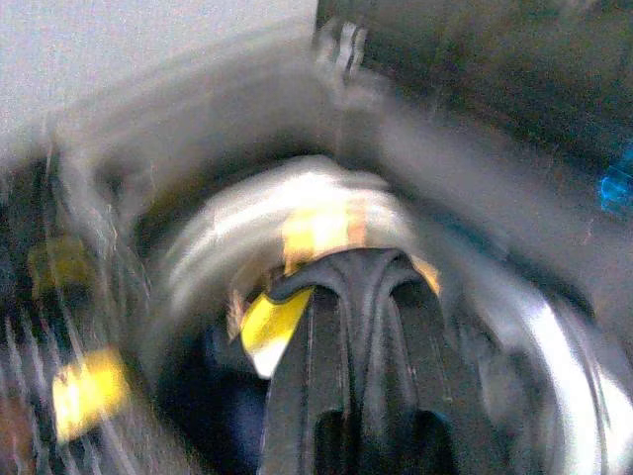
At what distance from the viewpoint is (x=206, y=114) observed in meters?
0.36

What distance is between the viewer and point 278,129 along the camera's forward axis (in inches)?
15.97

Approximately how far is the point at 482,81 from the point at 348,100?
11.6 centimetres

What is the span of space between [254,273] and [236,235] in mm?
47

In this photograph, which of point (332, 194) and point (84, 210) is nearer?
point (84, 210)

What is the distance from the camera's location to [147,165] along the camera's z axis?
1.096ft

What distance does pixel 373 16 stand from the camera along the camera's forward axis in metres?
0.36

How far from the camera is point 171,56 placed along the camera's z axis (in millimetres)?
384

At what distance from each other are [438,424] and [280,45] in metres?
0.39

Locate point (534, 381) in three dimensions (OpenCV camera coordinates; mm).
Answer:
(189, 128, 337)

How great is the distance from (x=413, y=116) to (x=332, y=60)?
10.0 centimetres

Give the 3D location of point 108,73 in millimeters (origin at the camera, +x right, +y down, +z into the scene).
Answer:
(-193, -148, 374)

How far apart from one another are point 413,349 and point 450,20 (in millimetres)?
316

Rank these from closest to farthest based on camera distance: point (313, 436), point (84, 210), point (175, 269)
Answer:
point (313, 436)
point (84, 210)
point (175, 269)

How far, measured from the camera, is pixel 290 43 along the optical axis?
38.8cm

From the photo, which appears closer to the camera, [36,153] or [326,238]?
[36,153]

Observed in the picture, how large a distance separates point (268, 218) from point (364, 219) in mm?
106

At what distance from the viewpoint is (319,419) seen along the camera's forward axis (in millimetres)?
64

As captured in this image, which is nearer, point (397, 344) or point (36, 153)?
point (397, 344)

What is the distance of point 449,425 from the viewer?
6.3 cm

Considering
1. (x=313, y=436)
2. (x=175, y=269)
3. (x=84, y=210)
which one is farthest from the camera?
(x=175, y=269)

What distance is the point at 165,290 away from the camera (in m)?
0.35

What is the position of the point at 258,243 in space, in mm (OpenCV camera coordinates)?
(-62, 14, 446)
